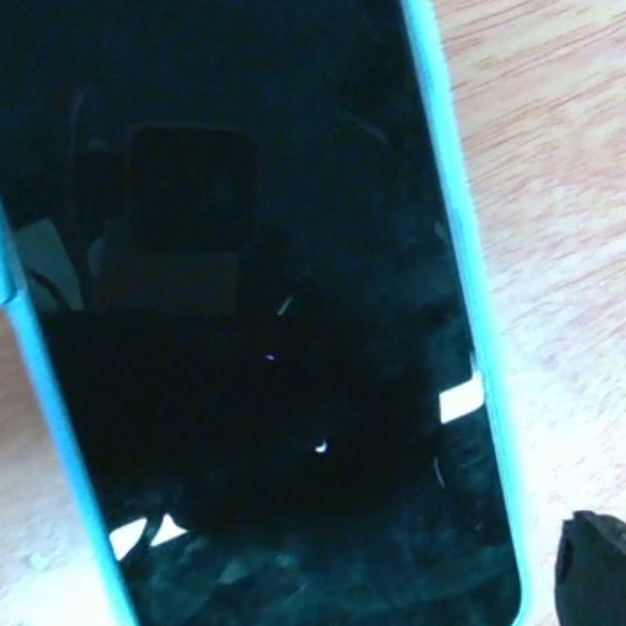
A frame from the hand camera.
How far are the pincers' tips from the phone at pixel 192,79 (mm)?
about 70 millimeters
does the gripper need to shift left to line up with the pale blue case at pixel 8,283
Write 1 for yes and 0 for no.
1
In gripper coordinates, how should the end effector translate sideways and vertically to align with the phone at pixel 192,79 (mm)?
7 millimeters to the left, 57 millimeters up
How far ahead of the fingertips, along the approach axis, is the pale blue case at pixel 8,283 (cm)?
about 2.8 centimeters
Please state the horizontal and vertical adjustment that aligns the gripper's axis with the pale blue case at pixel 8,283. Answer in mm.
36 millimeters to the left, 27 millimeters up
